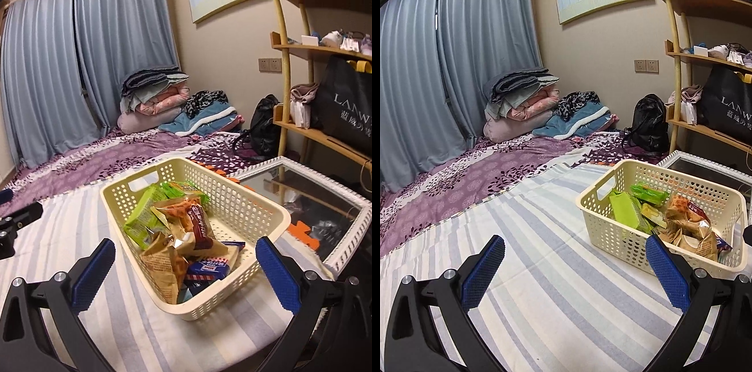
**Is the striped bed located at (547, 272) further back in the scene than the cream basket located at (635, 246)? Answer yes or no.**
Yes

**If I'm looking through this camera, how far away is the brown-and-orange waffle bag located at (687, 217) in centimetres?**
22.9 centimeters

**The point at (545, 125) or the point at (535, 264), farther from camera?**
The point at (545, 125)

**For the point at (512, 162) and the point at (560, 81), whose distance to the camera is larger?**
The point at (560, 81)

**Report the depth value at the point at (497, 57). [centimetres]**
126.0 centimeters

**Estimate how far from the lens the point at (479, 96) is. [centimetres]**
131.6 centimeters

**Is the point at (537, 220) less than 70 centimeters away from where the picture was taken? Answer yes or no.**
Yes

